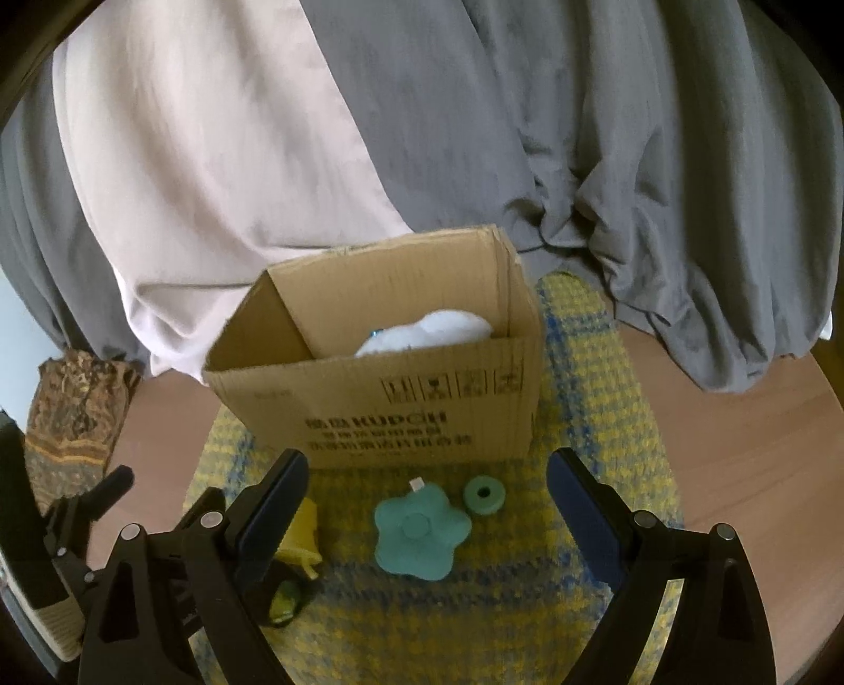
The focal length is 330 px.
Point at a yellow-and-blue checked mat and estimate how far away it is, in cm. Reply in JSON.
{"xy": [595, 411], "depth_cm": 26.3}
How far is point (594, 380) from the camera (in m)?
0.286
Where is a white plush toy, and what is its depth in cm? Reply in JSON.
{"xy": [427, 331], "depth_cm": 23.3}
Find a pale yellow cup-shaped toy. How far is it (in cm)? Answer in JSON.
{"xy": [299, 538], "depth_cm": 20.1}
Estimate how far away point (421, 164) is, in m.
0.296
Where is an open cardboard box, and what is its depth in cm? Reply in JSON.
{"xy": [401, 416], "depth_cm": 19.6}
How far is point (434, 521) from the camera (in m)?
0.203
